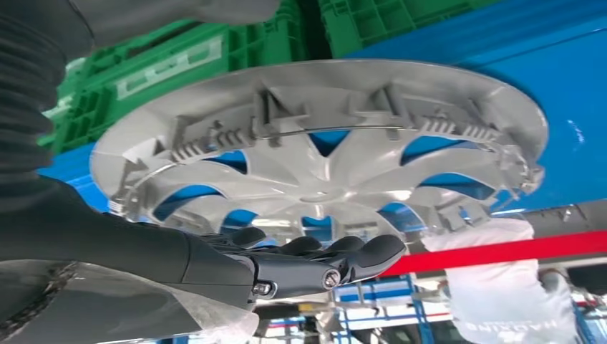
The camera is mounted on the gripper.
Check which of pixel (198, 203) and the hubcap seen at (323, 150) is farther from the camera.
Pixel (198, 203).
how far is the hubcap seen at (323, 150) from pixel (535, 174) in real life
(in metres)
0.213 m.
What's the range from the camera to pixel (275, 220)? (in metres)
0.447 m.
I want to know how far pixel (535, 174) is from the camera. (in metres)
0.316 m.
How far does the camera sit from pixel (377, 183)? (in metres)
0.372 m.
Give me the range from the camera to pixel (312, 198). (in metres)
0.392 m.
